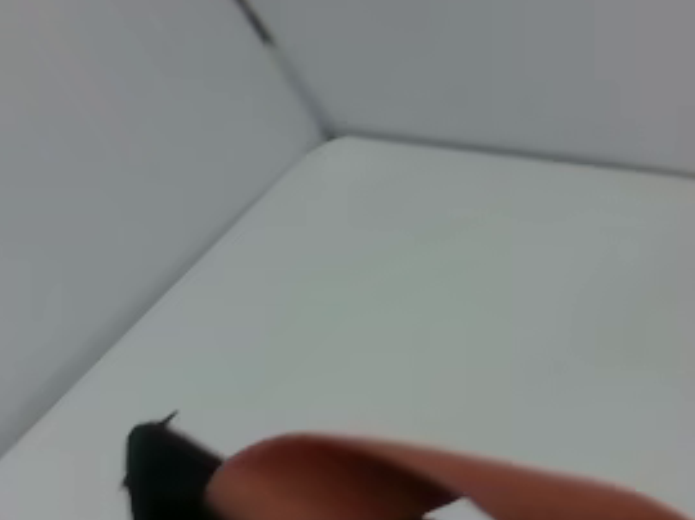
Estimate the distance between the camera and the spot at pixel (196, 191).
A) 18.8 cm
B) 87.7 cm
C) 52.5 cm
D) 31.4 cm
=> B)
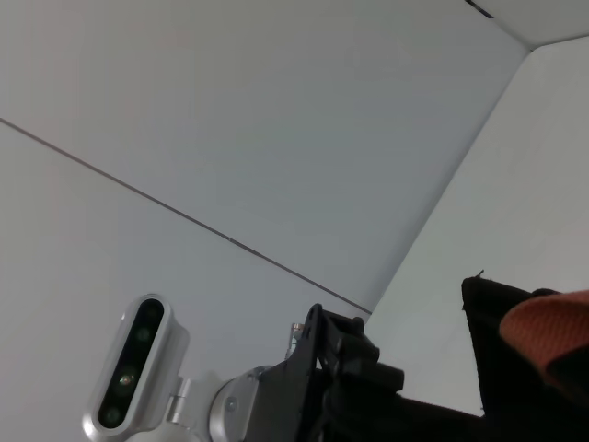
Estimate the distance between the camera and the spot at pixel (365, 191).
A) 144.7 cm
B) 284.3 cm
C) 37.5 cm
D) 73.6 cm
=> D)
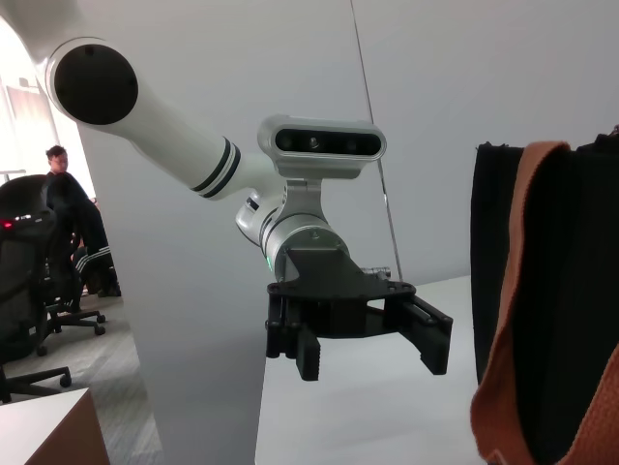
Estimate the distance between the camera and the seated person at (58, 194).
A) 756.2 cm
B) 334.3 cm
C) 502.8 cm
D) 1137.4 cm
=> B)
